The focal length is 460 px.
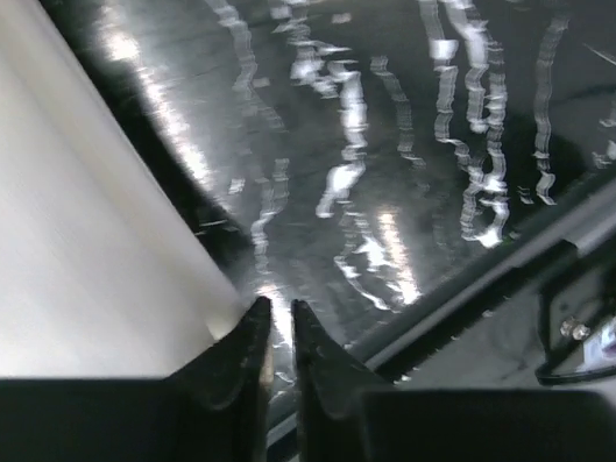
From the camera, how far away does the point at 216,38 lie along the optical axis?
12.5 cm

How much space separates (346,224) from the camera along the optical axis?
175 mm

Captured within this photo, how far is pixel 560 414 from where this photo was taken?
34mm

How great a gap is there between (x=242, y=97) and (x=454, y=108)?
86 mm

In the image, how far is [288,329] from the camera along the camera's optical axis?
11.2cm

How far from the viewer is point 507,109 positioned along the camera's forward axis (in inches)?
7.49

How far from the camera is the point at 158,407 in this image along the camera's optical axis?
0.107 ft

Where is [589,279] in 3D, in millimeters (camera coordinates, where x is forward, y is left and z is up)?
(264, -162, -28)

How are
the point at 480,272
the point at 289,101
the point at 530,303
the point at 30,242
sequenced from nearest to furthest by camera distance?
the point at 30,242, the point at 289,101, the point at 480,272, the point at 530,303

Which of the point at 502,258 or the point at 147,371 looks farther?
the point at 502,258

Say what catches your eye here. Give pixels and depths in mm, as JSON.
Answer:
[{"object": "napkin", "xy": [43, 235], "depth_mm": 122}]

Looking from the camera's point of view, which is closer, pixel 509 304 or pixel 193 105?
pixel 193 105

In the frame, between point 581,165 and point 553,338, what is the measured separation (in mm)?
106

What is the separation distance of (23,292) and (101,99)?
0.195 ft

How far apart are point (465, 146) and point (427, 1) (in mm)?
59

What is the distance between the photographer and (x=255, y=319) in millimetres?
120

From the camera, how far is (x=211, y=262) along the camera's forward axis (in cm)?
15.3

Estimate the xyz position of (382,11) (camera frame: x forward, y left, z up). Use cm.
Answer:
(14.6, -2.3, 6.9)
